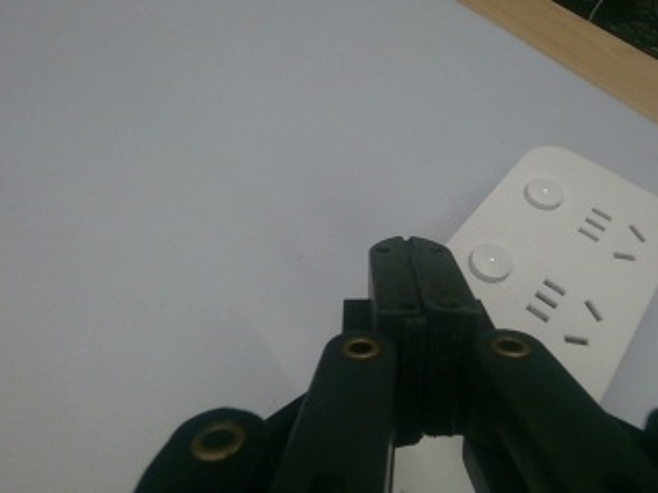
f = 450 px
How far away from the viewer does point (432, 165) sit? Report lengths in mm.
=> 227 millimeters
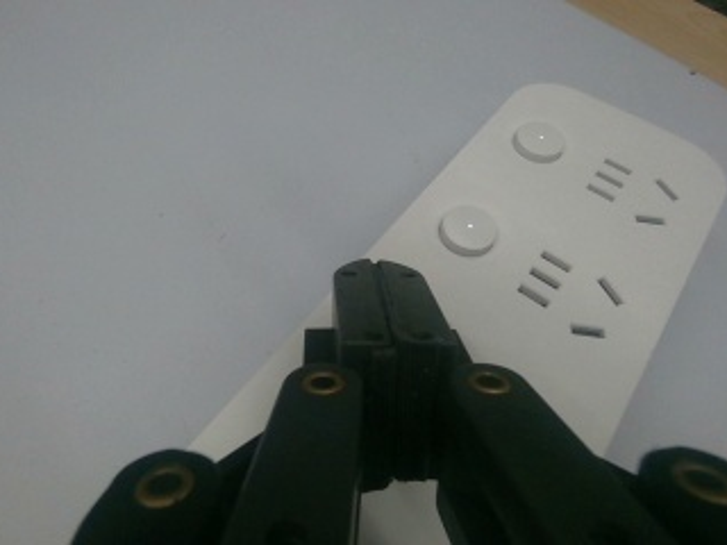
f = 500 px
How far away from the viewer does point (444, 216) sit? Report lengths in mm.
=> 134 millimeters
